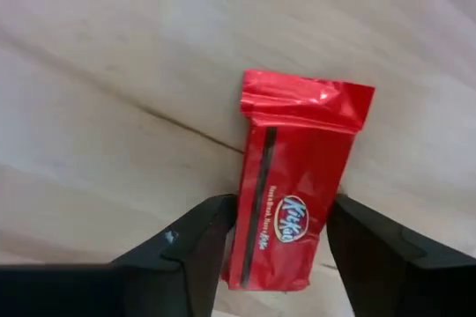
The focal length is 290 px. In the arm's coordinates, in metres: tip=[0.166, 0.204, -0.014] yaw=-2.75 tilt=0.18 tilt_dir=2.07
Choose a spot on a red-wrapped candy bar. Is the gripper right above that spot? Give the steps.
Red-wrapped candy bar: at (296, 207)
Going straight down, the gripper lands at: (282, 205)
Error right in the picture ~ 0.003 m
Error up in the picture ~ 0.011 m
Picture right, in the arm's axes = (cos(yaw), sin(yaw)) = (cos(-2.75), sin(-2.75)) = (-0.924, -0.382)
Picture up, in the arm's axes = (-sin(yaw), cos(yaw)) = (0.382, -0.924)
Move = error right * picture right + error up * picture up = 0.003 * (-0.924, -0.382) + 0.011 * (0.382, -0.924) = (0.001, -0.011) m
New position = tip + move = (0.166, 0.204) + (0.001, -0.011) = (0.167, 0.193) m
Distance to move = sqrt(0.001**2 + (-0.011)**2) = 0.011 m
Lined up (within 0.02 m)? 0.011 < 0.02, so yes
